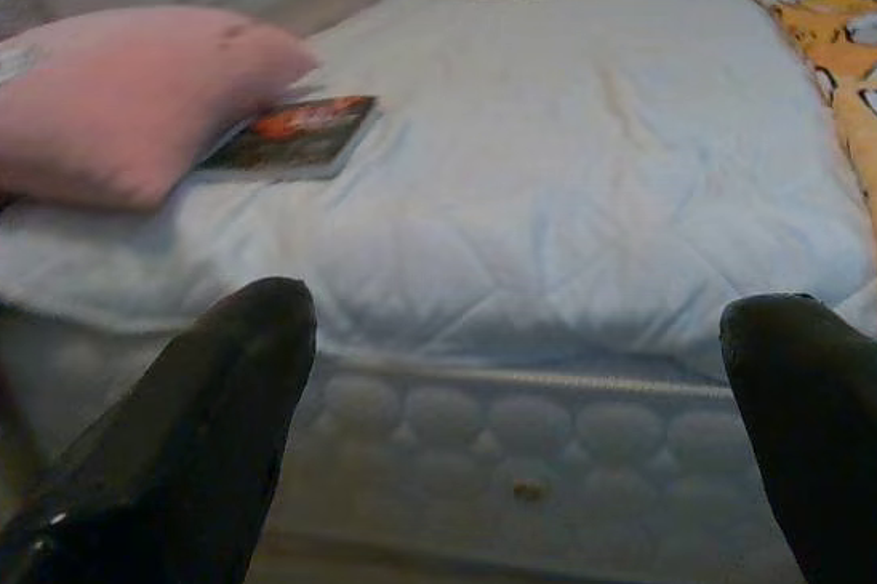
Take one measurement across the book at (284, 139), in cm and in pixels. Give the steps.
Actual size ≈ 14.9 cm
Edge pixels: (220, 143), (364, 135)
Apparent size = √((364 − 220)² + (143 − 135)²) = 144 px
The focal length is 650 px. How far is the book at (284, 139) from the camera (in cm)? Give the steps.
Depth = focal length × actual size / apparent size = 650 × 14.9 / 144 = 67.3 cm
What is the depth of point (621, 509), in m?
0.50
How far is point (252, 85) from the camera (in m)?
0.71
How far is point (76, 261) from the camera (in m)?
0.54
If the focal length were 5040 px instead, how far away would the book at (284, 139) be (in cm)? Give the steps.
Depth = focal length × actual size / apparent size = 5040 × 14.9 / 144 = 521.5 cm
